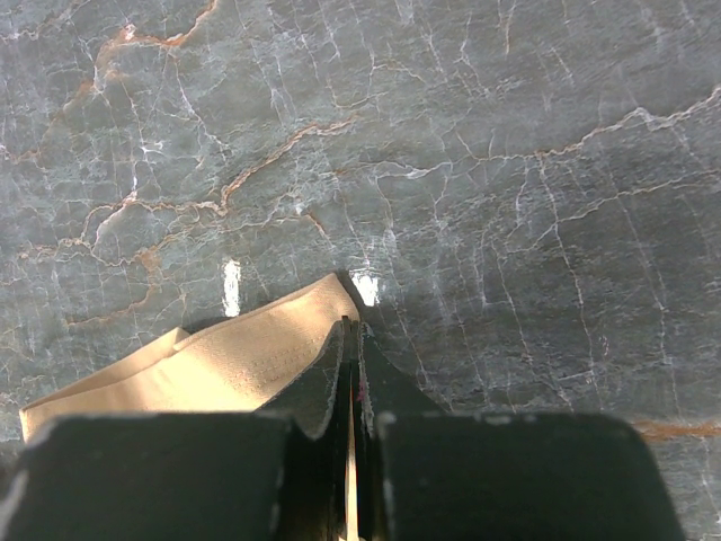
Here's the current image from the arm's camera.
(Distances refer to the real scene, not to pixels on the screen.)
(1) How far apart, point to point, are the spot at 455,293 and the spot at 306,108? A rough figure will do.
Solution: About 8cm apart.
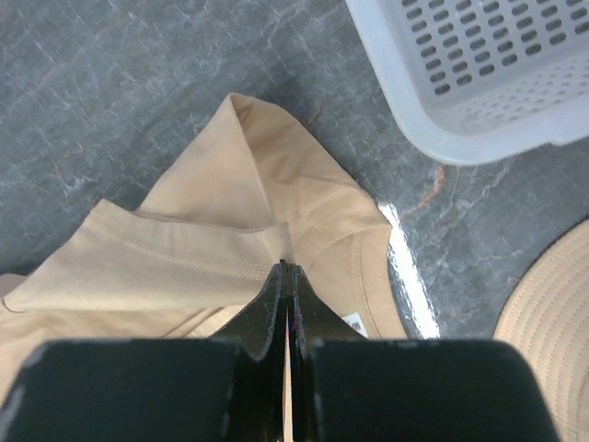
(2) How far apart, point to point, are the spot at 506,314 and the spot at 437,259? A rough figure will do.
Solution: About 7cm apart.
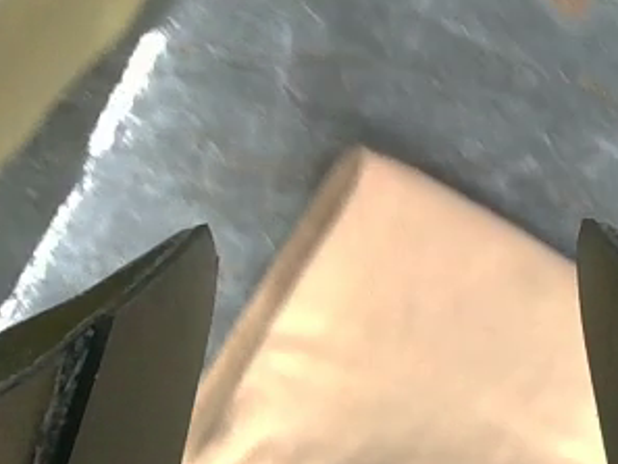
(3) How far apart, point to point, are the spot at 573,338 and the spot at 192,204? A rough figure will do.
Solution: About 13cm apart.
